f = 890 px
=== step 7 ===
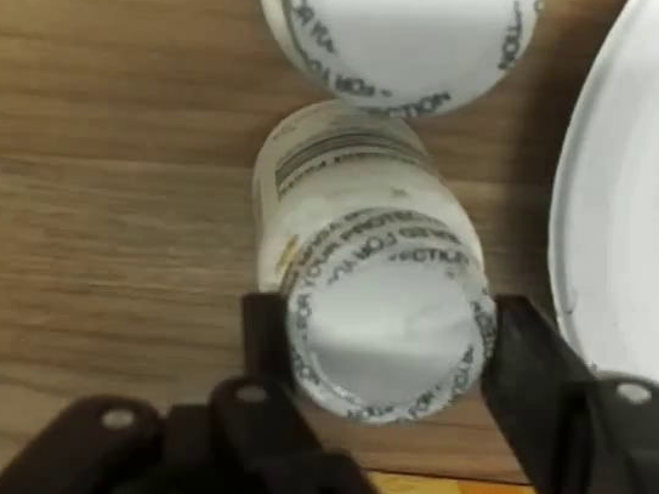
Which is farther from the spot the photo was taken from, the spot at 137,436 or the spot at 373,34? the spot at 373,34
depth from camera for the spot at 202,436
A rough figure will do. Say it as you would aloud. twelve centimetres
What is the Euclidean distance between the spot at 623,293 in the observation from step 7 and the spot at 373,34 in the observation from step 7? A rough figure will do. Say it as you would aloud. fourteen centimetres
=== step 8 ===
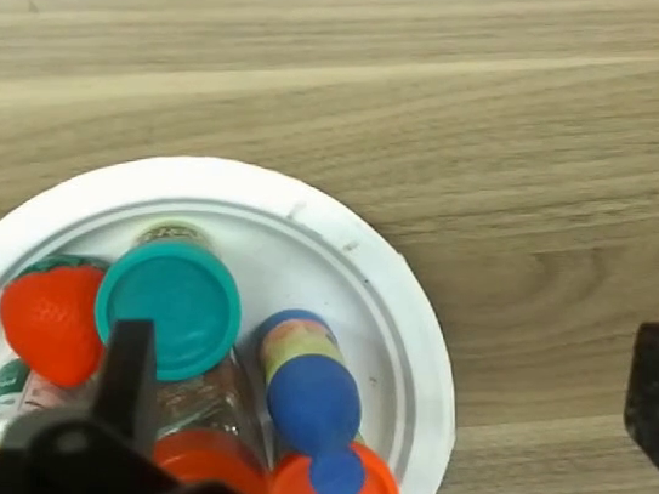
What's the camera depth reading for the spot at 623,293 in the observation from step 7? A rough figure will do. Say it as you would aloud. twenty-five centimetres
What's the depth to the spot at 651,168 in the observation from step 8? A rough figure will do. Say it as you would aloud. thirty-eight centimetres
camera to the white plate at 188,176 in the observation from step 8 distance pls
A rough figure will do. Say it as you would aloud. thirty-three centimetres
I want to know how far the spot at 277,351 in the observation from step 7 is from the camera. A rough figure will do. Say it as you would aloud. fourteen centimetres
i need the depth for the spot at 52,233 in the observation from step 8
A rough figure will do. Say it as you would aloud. thirty-three centimetres
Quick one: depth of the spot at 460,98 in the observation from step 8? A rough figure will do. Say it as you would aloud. thirty-six centimetres
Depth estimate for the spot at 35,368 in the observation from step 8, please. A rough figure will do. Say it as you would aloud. thirty-two centimetres
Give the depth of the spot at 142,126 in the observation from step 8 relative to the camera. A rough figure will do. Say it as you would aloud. thirty-four centimetres
